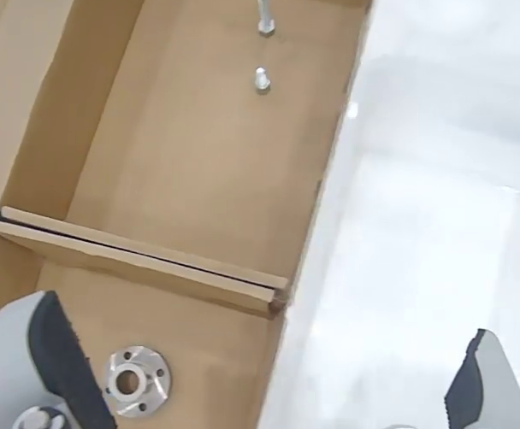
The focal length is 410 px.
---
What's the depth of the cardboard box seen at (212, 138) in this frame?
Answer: 374 mm
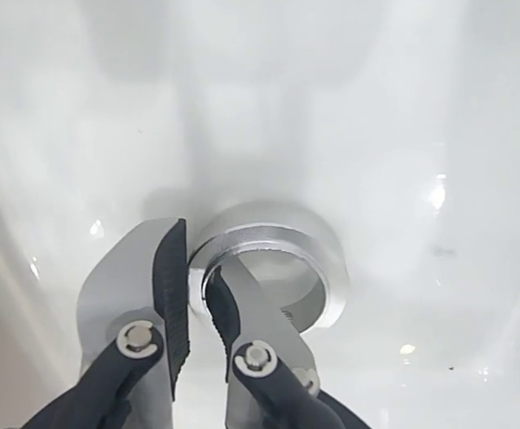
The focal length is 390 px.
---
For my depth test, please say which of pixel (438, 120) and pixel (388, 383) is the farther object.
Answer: pixel (388, 383)
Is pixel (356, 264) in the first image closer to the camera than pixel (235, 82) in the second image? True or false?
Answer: false
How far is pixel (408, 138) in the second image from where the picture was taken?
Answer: 110 mm
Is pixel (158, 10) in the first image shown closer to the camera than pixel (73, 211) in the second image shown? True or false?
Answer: false
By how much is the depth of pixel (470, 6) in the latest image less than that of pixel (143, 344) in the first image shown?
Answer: 221 mm
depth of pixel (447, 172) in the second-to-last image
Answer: 352 mm
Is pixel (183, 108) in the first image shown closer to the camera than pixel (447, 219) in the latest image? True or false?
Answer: false
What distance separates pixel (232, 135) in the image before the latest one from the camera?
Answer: 373 mm
